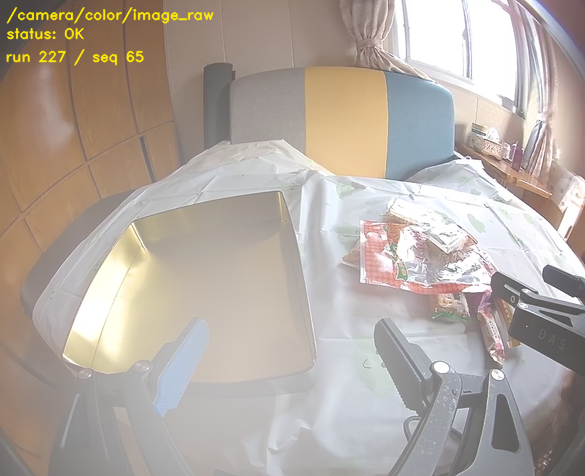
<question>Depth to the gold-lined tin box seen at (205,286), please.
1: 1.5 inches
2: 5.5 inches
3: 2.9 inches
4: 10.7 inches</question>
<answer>4</answer>
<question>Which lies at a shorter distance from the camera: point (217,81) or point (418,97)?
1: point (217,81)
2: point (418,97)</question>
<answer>2</answer>
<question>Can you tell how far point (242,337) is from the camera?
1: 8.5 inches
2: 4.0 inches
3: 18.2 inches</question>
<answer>1</answer>
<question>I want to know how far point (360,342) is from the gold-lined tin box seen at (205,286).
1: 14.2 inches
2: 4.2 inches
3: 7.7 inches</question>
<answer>3</answer>
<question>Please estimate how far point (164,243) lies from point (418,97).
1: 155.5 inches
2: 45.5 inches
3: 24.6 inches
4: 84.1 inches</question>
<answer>2</answer>
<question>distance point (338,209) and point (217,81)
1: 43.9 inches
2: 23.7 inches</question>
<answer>1</answer>
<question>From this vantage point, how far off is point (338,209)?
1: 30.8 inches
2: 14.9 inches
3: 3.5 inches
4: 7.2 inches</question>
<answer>2</answer>
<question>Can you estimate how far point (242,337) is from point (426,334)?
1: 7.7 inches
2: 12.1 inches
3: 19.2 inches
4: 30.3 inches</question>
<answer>1</answer>
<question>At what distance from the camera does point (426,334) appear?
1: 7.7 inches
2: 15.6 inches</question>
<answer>1</answer>
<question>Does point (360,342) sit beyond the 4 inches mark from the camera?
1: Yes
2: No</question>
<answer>1</answer>
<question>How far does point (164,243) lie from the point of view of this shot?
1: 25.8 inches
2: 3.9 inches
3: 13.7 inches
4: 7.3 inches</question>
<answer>3</answer>
